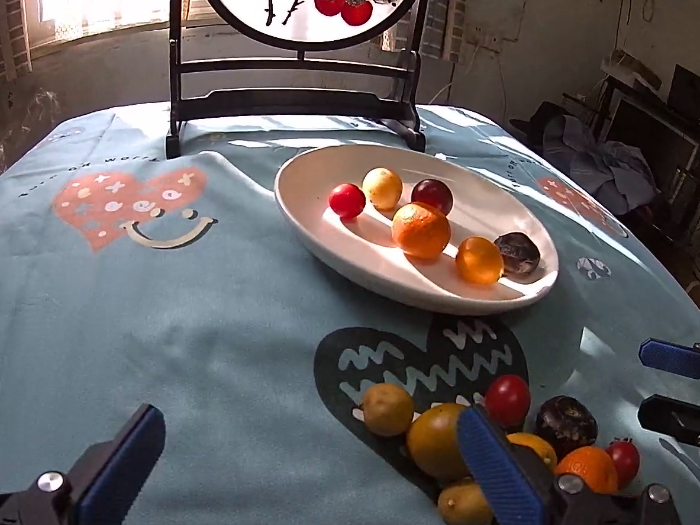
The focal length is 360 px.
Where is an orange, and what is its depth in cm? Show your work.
Position in the image: (419, 227)
Opposite edges: (393, 217), (447, 244)
Apparent span = sqrt((447 - 393)^2 + (244 - 217)^2) = 60 px
True span: about 4.4 cm
Depth = focal length * true span / apparent span = 360 * 4.4 / 60 = 26.4 cm
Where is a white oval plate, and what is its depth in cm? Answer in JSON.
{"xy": [360, 248], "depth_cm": 27.6}
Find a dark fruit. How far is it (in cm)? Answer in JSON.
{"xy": [521, 254], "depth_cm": 25.8}
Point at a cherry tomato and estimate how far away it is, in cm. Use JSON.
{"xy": [508, 396], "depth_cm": 17.3}
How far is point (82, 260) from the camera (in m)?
0.237
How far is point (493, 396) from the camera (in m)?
0.179
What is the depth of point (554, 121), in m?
0.902
